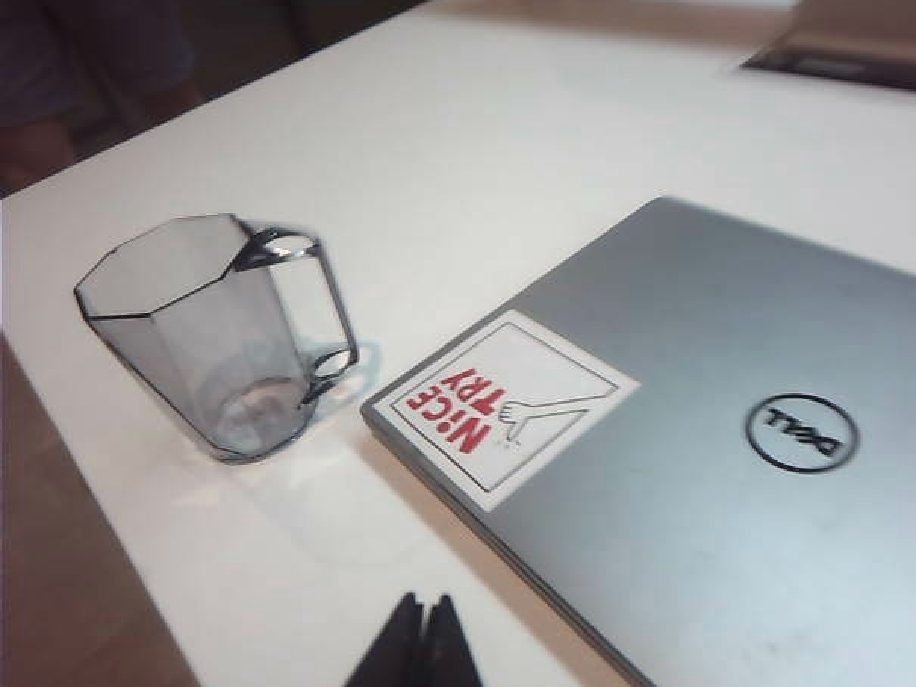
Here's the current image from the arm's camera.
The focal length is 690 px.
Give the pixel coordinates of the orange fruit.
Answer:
The camera can't see the orange fruit from here.
